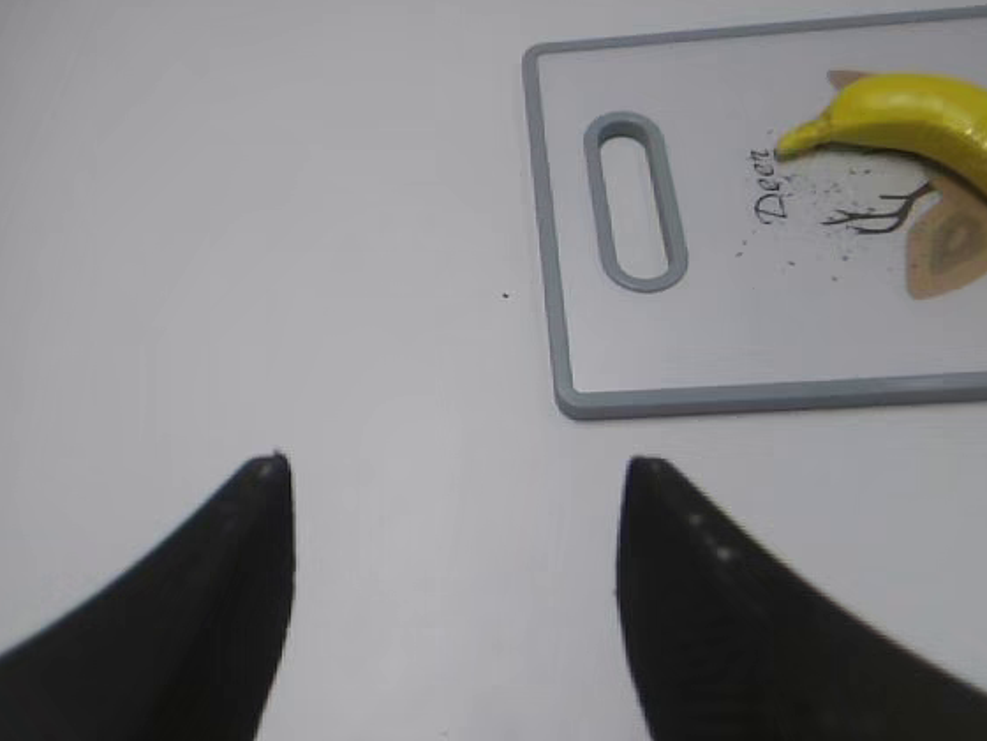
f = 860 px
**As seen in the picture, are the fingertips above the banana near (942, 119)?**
no

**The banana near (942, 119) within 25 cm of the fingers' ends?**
no

